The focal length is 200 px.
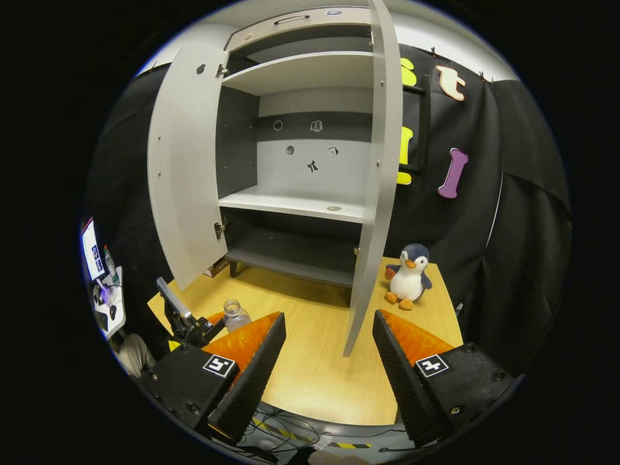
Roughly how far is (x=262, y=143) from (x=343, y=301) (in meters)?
0.722

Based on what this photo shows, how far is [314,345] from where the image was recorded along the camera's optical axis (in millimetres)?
443

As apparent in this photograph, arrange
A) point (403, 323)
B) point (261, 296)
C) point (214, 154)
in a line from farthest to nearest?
1. point (261, 296)
2. point (214, 154)
3. point (403, 323)

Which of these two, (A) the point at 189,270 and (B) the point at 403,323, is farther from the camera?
(A) the point at 189,270

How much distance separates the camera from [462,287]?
2.848ft

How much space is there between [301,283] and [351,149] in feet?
1.846

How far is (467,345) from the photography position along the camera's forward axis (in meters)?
0.058

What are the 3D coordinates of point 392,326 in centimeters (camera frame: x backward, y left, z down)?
(-11.0, -5.6, 7.2)

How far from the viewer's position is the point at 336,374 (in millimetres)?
345

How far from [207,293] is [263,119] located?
77.3cm

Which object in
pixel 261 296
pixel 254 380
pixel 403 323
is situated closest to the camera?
pixel 254 380

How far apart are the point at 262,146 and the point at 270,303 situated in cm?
65.0

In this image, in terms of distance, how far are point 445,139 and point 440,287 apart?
76.4 cm

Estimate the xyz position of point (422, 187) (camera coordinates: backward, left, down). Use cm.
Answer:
(-77.2, -51.4, -25.0)

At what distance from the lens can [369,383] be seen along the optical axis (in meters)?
0.308

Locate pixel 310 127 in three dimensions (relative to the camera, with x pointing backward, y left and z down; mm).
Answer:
(-576, 6, -413)

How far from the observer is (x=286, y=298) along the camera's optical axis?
24.66 inches

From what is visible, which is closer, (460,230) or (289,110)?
(289,110)

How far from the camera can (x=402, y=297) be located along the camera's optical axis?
0.540 m

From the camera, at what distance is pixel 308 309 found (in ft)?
1.910

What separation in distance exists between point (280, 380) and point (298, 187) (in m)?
0.692

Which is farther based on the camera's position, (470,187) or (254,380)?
(470,187)

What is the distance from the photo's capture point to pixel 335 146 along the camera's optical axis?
582mm
